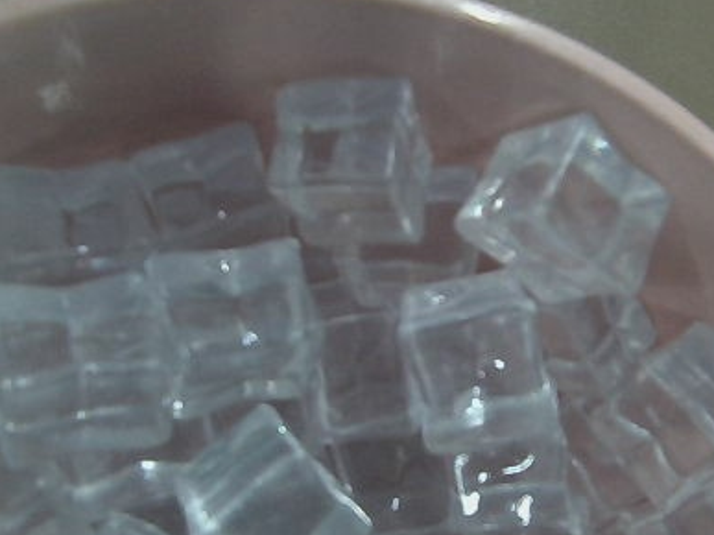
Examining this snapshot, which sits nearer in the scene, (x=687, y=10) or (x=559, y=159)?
(x=559, y=159)

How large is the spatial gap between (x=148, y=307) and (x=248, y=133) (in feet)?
0.110

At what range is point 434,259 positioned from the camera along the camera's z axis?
0.509 ft

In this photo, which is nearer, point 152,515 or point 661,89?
point 152,515

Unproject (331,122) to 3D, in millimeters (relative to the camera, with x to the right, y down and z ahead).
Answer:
(-4, -24, 143)

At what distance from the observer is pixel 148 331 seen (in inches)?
5.50

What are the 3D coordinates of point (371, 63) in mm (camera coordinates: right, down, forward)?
(2, -32, 138)

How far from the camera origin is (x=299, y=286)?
5.83 inches

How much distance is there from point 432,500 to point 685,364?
0.176 feet

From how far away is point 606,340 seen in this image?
0.156 m

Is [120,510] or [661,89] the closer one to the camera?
[120,510]

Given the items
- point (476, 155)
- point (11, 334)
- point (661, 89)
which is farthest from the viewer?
point (661, 89)

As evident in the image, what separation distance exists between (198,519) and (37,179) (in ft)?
0.202

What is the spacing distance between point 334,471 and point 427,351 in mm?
28

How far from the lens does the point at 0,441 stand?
0.136 metres

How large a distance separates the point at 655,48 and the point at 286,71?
13.6 centimetres

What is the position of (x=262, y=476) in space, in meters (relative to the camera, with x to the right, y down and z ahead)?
(-0.016, 0.036, 0.147)

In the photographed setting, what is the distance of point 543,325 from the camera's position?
15.6 cm

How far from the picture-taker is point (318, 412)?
0.153m

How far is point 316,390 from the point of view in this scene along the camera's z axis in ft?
0.501

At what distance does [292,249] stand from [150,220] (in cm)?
2.4

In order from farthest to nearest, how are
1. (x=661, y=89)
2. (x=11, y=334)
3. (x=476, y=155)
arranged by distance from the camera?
(x=661, y=89), (x=476, y=155), (x=11, y=334)

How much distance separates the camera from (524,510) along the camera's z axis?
16.0 centimetres
